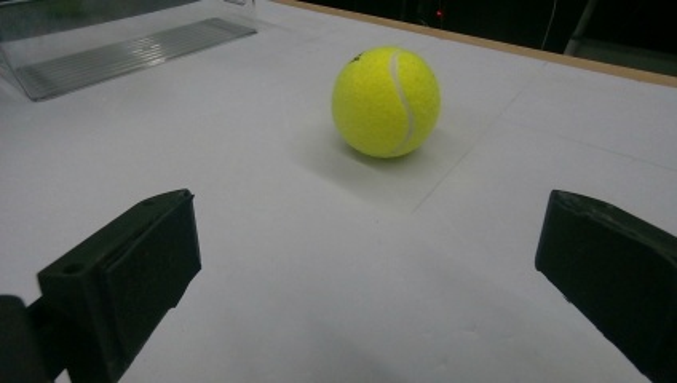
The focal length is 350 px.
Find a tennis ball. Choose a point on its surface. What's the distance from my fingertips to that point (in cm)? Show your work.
Where the fingertips would meet: pixel (365, 218), depth ≈ 11.2 cm
Tennis ball: pixel (387, 90), depth ≈ 18.4 cm
Forward = object depth − fingertip depth = 18.4 − 11.2 = 7.2 cm
Right of the fingertips ≈ 1.8 cm
Down from the fingertips ≈ -6.3 cm
Distance = √(forward² + right² + down²) = √(7.2² + 1.8² + (-6.3)²) = 9.7 cm
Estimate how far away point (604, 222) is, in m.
0.071
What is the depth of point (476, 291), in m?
0.153
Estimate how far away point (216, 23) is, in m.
0.386
